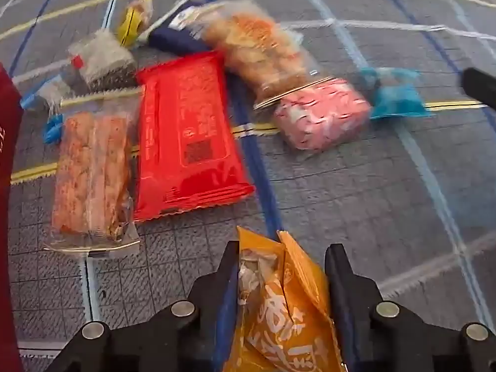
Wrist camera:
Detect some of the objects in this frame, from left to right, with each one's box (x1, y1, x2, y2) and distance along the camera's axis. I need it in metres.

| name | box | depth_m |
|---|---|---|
| small blue packet | [43, 114, 63, 144] | 0.152 |
| brown snack bag | [47, 89, 141, 258] | 0.126 |
| red snack packet | [134, 52, 254, 221] | 0.148 |
| pink snack packet | [274, 78, 371, 152] | 0.160 |
| small blue packet | [361, 67, 432, 120] | 0.185 |

